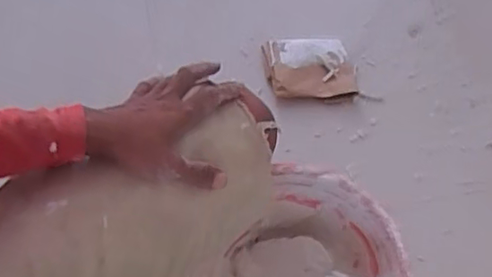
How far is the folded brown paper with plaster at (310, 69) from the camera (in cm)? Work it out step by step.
Opposite edges: (264, 69), (355, 69)
True span ≈ 13.7 cm
Apparent span = 355 - 264 = 91 px
Focal length ≈ 590 px
Distance = focal length × true span / apparent span = 590 × 13.7 / 91 = 88.8 cm
